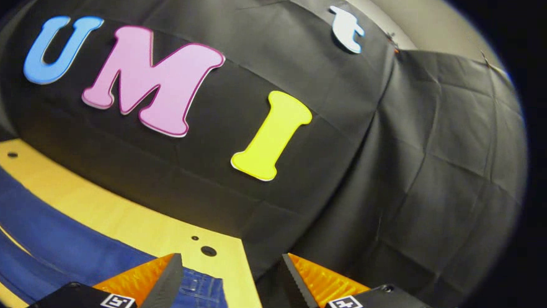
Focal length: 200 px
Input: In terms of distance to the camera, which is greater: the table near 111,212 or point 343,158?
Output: point 343,158
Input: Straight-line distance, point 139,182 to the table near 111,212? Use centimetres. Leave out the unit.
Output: 14.6
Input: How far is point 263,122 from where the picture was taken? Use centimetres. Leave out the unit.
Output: 59.6
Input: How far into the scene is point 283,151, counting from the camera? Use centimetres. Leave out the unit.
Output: 65.9
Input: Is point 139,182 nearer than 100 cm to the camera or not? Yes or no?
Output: Yes
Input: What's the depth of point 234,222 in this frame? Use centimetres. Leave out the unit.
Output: 67.7
